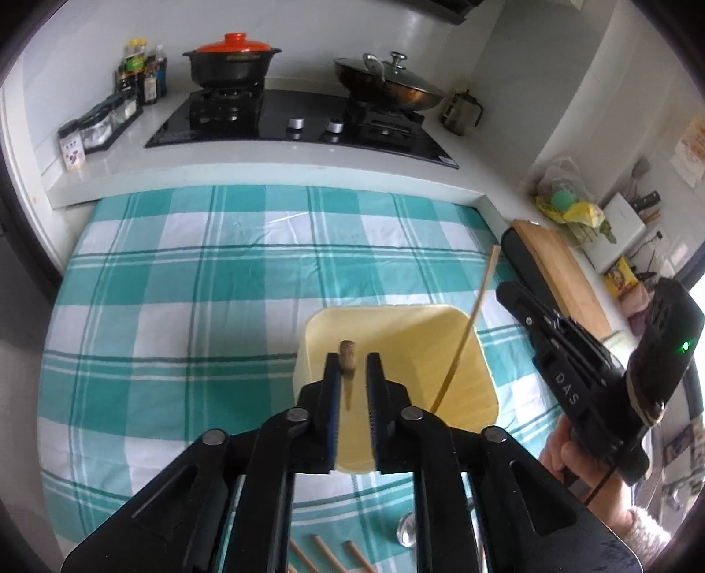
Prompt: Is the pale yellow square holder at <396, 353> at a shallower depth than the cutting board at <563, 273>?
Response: Yes

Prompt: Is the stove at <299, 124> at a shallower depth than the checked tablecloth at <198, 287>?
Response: No

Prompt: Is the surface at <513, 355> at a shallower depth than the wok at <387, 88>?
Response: Yes

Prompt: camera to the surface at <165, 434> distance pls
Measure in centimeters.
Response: 21.5 centimeters

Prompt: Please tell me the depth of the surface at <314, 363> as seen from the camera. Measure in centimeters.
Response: 19.7 centimeters

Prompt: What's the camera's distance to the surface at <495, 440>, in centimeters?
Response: 6.0 centimeters

